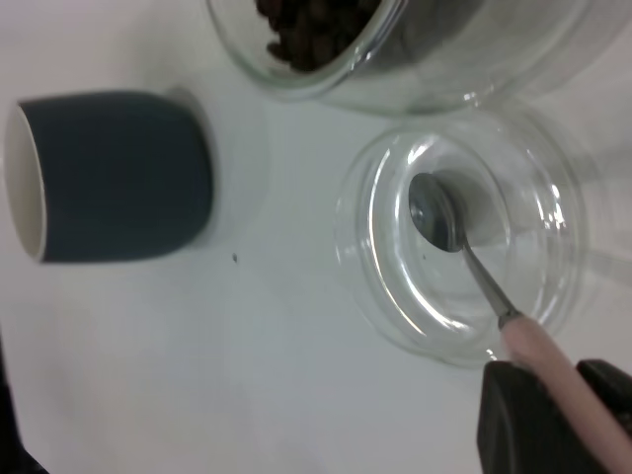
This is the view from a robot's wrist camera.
Query: Would you say the spot at pixel [430, 143] sits under 500 millimeters away from the camera? Reply YES or NO.
Result: YES
Query: quick q: the lid at [375, 286] under 590 millimeters from the cam? Reply YES or NO.
Result: YES
Query: Who's farther from the camera here, the spot at pixel [110, 186] or the spot at pixel [595, 356]?
Result: spot at pixel [110, 186]
Query: Estimate the real-world distance between the lid at [375, 286] and the spot at pixel [430, 143]. Answer in millimetres. Just the number.
Result: 62
